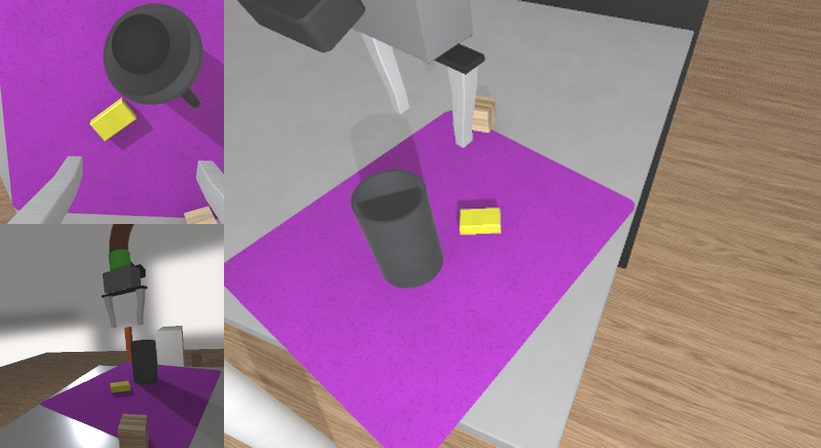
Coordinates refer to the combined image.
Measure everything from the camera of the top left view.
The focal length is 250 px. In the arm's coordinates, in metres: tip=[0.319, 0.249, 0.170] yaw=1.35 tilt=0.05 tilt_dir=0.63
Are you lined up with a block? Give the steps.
Block: pixel (113, 119)
Where the gripper would land: (129, 96)
Error right in the picture: about -0.019 m
Error up in the picture: about -0.025 m
Picture right, in the arm's axes = (cos(yaw), sin(yaw)) = (cos(1.35), sin(1.35)) = (0.219, 0.976)
Picture up, in the arm's axes = (-sin(yaw), cos(yaw)) = (-0.976, 0.219)
Move = error right * picture right + error up * picture up = -0.019 * (0.219, 0.976) + (-0.025) * (-0.976, 0.219) = (0.020, -0.024) m
New position = tip + move = (0.319, 0.249) + (0.020, -0.024) = (0.339, 0.225) m
Length of the move = sqrt(0.020^2 + (-0.024)^2) = 0.031 m
Lined up (within 0.02 m)? 0.031 >= 0.02, so no
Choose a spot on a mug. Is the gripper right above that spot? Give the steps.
Mug: pixel (154, 55)
Where the gripper would land: (129, 96)
Error right in the picture: about 0.026 m
Error up in the picture: about 0.051 m
Picture right, in the arm's axes = (cos(yaw), sin(yaw)) = (cos(1.35), sin(1.35)) = (0.219, 0.976)
Picture up, in the arm's axes = (-sin(yaw), cos(yaw)) = (-0.976, 0.219)
Move = error right * picture right + error up * picture up = 0.026 * (0.219, 0.976) + 0.051 * (-0.976, 0.219) = (-0.044, 0.037) m
New position = tip + move = (0.319, 0.249) + (-0.044, 0.037) = (0.275, 0.286) m
Length of the move = sqrt((-0.044)^2 + 0.037^2) = 0.057 m
Lined up (within 0.02 m)? 0.057 >= 0.02, so no
